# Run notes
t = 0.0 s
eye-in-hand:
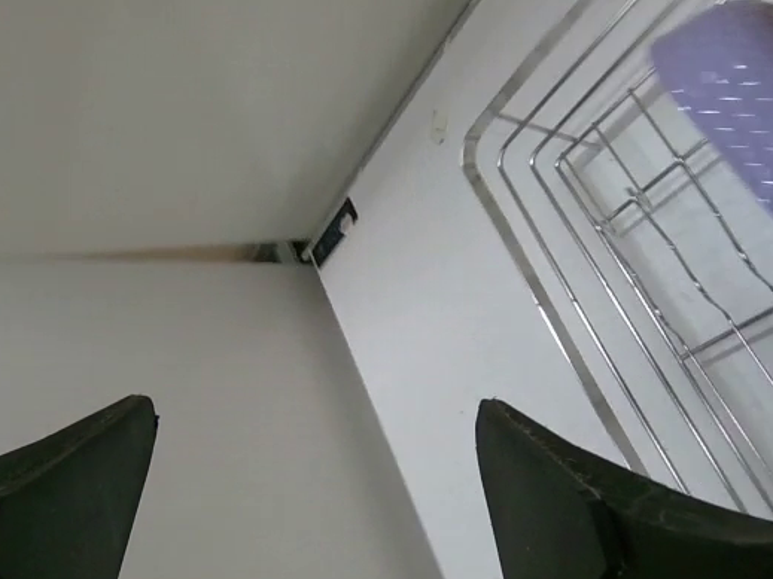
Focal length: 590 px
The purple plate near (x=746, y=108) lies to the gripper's right.
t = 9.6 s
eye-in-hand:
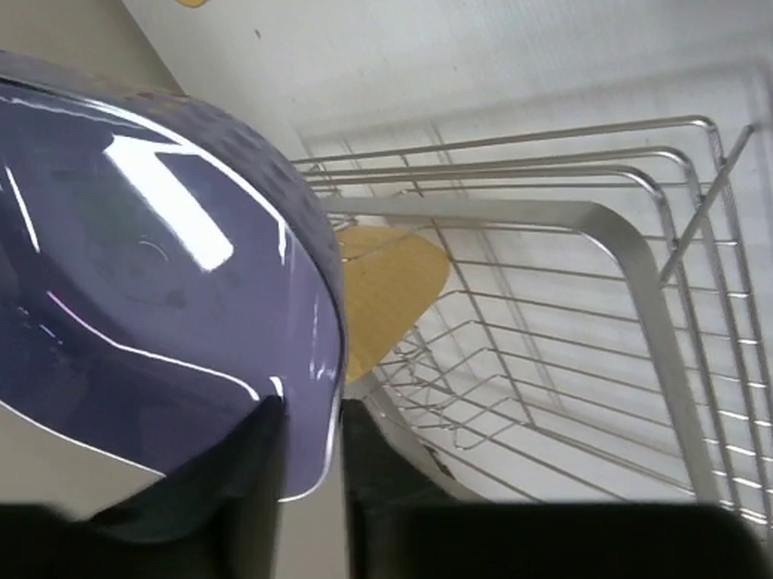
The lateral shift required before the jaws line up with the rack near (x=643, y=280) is 10.3 centimeters to the right.
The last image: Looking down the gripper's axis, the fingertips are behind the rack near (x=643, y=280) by 5.1 centimeters.
